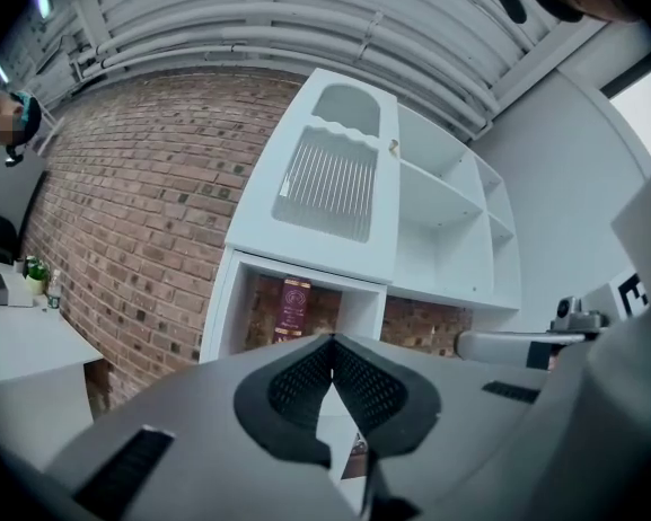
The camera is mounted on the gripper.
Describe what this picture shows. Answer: A wide-angle view from above a gripper shows a white cabinet with a patterned glass door and open shelves, a dark red item in its lower compartment, a brick wall behind it and a white desk at the left.
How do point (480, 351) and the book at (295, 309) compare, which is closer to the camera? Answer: point (480, 351)
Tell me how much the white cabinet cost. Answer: The photo doesn't show what the white cabinet cost, so I can't tell.
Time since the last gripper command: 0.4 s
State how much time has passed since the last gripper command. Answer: 0.4 seconds
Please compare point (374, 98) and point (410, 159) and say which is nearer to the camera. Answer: point (374, 98)
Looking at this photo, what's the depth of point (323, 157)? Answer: 322 millimeters
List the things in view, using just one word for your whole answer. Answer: Cabinet
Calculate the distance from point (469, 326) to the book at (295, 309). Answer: 993 millimeters
